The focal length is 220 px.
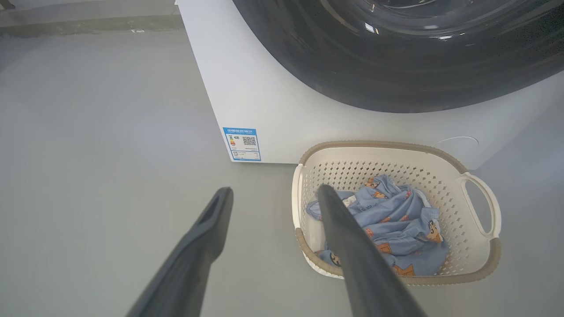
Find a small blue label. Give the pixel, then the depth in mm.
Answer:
[242,144], 472 mm

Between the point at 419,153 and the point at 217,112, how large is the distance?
0.376m

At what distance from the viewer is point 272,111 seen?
15.18 inches

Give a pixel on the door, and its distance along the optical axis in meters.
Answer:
(396, 75), 0.280 meters

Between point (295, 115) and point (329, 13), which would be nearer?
point (329, 13)

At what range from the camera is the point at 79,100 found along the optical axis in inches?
27.24

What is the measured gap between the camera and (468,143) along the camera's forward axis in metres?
0.423

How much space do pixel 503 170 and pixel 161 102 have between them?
0.944 meters

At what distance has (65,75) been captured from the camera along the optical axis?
0.774 m

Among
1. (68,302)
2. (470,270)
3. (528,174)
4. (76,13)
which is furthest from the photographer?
(76,13)

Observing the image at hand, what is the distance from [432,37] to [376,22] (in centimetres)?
7.1

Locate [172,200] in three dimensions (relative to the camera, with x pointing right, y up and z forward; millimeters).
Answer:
(-242, -105, 488)

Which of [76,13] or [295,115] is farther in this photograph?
[76,13]

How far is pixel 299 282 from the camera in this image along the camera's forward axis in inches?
15.33

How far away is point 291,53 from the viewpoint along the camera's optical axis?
0.266 m

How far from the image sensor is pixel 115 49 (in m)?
0.862

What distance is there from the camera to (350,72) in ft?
0.918

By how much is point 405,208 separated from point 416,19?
287 mm

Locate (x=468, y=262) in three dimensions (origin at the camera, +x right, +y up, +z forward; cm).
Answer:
(27.4, -16.0, 31.2)
